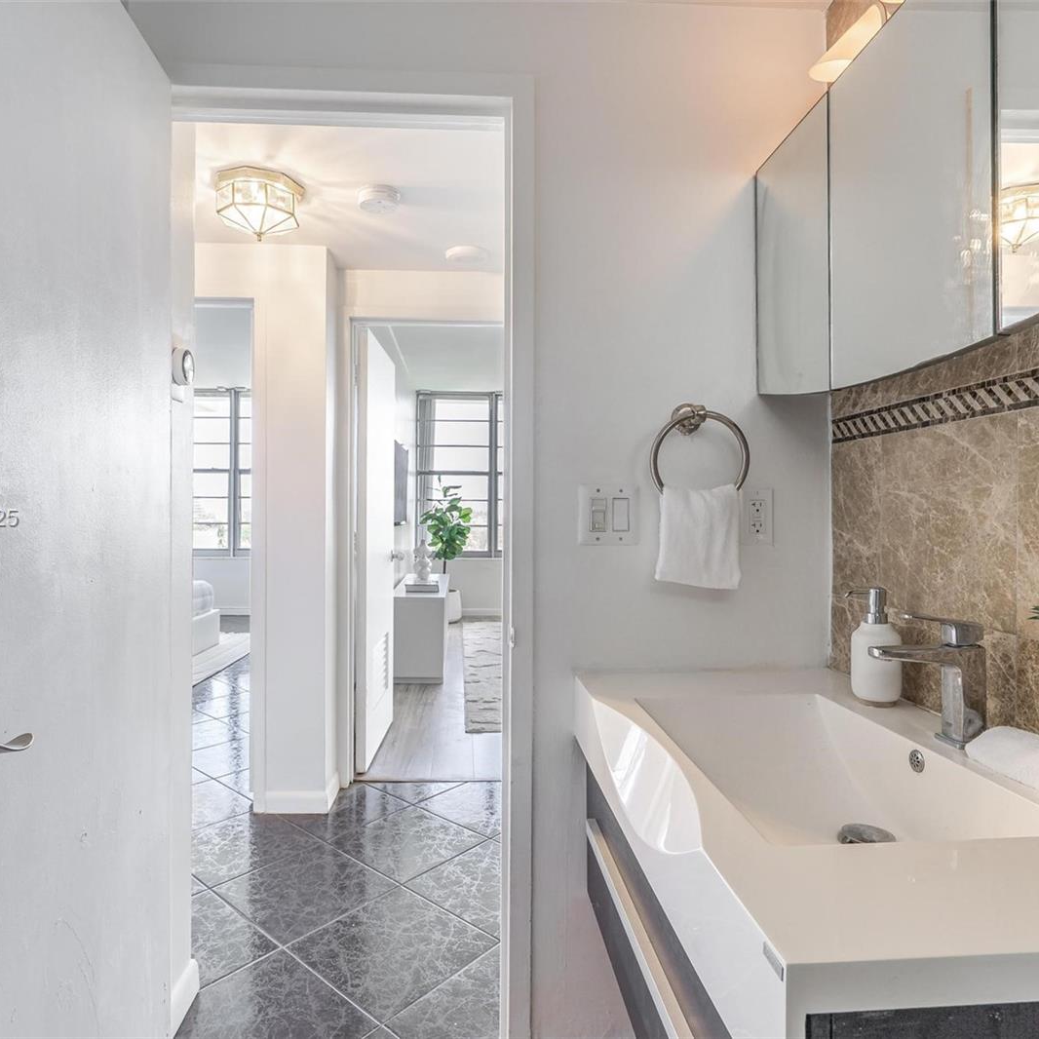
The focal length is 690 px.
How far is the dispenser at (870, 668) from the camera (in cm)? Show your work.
Edges: (873, 587), (877, 705)
True size ≈ 19.6 cm
Apparent size = sqrt((877 - 873)^2 + (705 - 587)^2) = 118 px
Distance = focal length * true size / apparent size = 690 * 19.6 / 118 = 114.6 cm
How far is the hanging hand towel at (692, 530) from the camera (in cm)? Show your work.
Edges: (698, 489), (698, 588)
True size ≈ 19.1 cm
Apparent size = 588 - 489 = 99 px
Distance = focal length * true size / apparent size = 690 * 19.1 / 99 = 133.1 cm
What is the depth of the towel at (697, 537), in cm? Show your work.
Edges: (698, 489), (698, 588)
True size ≈ 19.1 cm
Apparent size = 588 - 489 = 99 px
Distance = focal length * true size / apparent size = 690 * 19.1 / 99 = 133.1 cm
